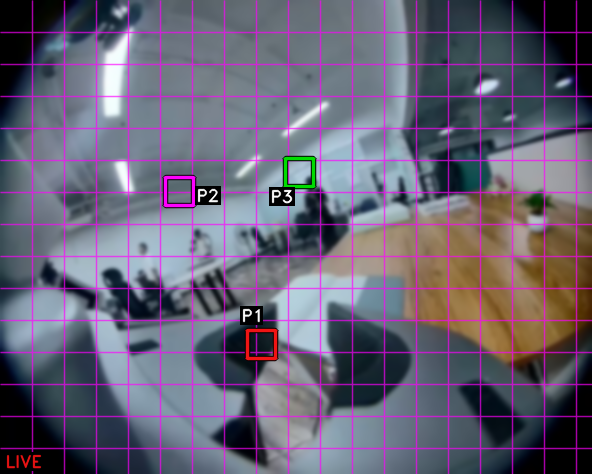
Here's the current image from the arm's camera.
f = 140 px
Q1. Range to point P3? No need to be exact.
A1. ~4.1m

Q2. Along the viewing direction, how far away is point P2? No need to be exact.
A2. ~3.3m

